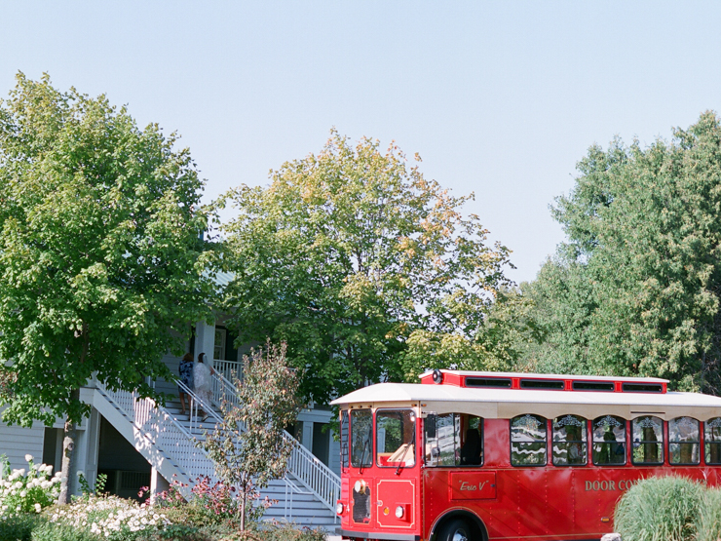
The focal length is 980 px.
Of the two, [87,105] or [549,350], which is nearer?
[87,105]

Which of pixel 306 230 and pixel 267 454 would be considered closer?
pixel 267 454

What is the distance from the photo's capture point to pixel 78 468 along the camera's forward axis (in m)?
25.4

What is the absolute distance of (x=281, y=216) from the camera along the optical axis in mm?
25817

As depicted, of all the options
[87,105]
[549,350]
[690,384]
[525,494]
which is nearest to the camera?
[525,494]

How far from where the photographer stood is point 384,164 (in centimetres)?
2617

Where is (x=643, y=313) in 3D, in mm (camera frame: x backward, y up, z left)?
(-32940, -1408, -9338)

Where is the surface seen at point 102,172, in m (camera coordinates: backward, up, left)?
(-21.98, 2.22, 5.82)

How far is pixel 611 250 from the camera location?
117ft

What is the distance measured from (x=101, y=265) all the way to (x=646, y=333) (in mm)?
19857

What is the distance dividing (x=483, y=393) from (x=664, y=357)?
1725cm

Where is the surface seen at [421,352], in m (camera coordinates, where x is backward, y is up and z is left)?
(-23.97, -1.98, -1.47)

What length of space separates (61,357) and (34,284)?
5.77ft

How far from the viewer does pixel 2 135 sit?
22.2 metres

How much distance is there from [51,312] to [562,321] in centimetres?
2601

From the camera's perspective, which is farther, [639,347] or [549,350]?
[549,350]

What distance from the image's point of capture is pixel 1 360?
19.3 metres

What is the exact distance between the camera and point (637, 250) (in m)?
33.5

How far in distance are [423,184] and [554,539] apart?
11046 mm

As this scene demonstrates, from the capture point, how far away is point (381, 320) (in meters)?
25.5

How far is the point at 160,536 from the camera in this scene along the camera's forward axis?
17729mm

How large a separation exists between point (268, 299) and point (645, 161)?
54.9 ft

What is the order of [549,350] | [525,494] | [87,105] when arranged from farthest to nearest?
[549,350] → [87,105] → [525,494]
